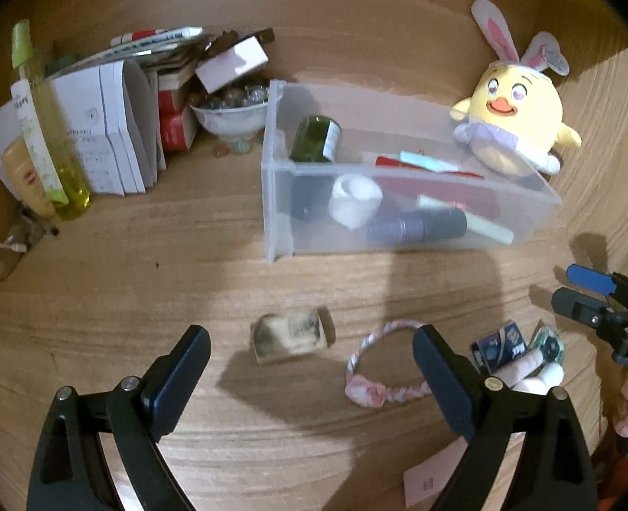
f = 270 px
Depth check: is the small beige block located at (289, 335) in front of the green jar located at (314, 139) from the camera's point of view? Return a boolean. True
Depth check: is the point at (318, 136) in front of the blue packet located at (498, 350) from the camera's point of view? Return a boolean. False
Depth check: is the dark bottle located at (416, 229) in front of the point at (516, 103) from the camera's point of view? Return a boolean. True
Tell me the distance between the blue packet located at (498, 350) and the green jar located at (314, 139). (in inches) 8.4 inches or so.
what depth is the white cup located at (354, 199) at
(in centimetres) 14.8 centimetres, roughly.
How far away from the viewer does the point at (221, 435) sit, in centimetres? Roughly 10.9 centimetres.
